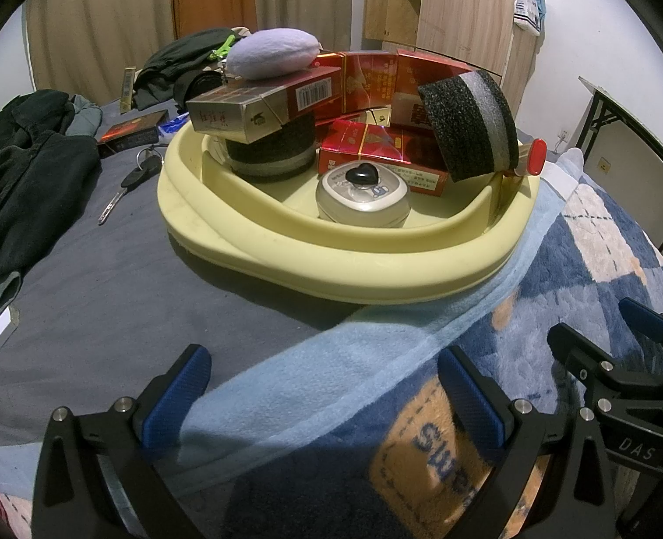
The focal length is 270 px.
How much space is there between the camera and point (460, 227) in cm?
11.3

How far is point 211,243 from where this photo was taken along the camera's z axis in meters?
0.103

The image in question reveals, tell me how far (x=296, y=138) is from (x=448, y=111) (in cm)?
9.3

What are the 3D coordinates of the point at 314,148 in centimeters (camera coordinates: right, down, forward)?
(-1.1, -8.5, 17.7)

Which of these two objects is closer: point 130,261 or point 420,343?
point 420,343

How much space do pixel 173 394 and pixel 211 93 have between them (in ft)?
0.488

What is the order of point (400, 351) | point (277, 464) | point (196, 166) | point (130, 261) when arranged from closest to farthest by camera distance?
1. point (277, 464)
2. point (400, 351)
3. point (130, 261)
4. point (196, 166)

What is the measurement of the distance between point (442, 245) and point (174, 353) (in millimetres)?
130

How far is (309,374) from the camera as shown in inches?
3.95

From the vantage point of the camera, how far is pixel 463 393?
0.276 ft

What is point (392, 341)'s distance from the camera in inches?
4.20

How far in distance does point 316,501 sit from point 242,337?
7.7cm

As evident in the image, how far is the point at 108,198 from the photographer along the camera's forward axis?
165mm

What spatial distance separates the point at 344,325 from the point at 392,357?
24mm

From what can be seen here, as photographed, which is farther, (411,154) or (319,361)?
(411,154)

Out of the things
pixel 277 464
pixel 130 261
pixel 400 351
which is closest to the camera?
pixel 277 464

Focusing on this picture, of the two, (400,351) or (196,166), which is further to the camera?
(196,166)

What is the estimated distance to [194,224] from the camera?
10.9cm

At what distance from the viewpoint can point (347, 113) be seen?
19.9 cm

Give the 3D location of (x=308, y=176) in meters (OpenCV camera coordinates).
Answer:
(-0.015, -0.063, 0.177)

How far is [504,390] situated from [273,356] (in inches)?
4.26

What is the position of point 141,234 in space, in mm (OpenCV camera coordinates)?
(-123, -23, 144)

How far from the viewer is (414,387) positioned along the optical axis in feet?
0.332
